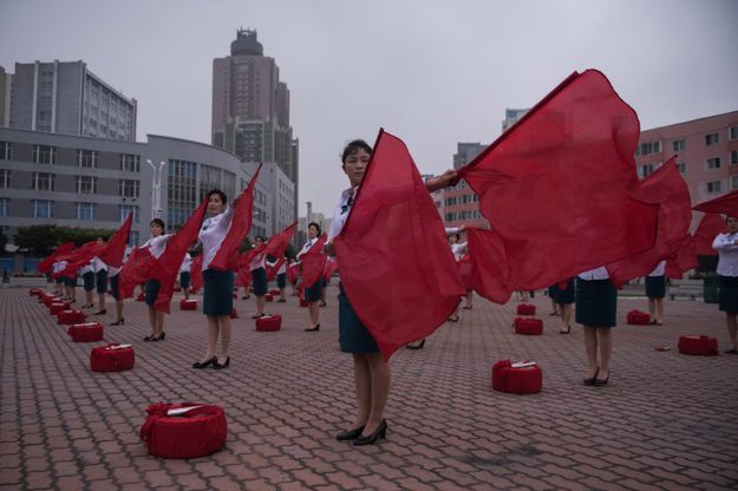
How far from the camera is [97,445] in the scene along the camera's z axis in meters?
4.11

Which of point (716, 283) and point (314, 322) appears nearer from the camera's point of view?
point (314, 322)

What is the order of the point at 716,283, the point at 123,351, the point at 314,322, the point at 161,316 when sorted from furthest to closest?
the point at 716,283 → the point at 314,322 → the point at 161,316 → the point at 123,351

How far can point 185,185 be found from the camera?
240 feet

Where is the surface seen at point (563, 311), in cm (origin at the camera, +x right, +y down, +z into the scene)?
(443, 149, 1227)

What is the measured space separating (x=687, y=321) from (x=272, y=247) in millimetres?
11499

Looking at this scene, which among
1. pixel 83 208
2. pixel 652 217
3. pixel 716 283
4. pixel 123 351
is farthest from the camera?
pixel 83 208

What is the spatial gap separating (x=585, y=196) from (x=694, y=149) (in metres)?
60.0

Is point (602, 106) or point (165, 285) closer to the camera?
point (602, 106)

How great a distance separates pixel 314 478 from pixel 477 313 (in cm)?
1529

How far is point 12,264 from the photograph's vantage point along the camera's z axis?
65375 millimetres

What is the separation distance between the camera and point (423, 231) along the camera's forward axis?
391 cm

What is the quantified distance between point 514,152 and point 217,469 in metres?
3.19

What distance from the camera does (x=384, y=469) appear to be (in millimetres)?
3678

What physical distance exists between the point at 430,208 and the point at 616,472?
7.19 ft

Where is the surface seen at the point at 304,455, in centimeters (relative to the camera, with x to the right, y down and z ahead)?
(-47, 153, 394)

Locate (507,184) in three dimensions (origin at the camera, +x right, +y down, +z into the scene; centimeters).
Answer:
(110, -49, 431)

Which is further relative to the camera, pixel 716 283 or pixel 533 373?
pixel 716 283

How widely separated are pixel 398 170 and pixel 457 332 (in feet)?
29.5

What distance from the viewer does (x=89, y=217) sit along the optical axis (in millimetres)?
66500

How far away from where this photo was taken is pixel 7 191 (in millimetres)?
63250

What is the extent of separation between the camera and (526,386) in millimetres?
5898

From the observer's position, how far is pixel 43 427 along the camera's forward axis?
455 centimetres
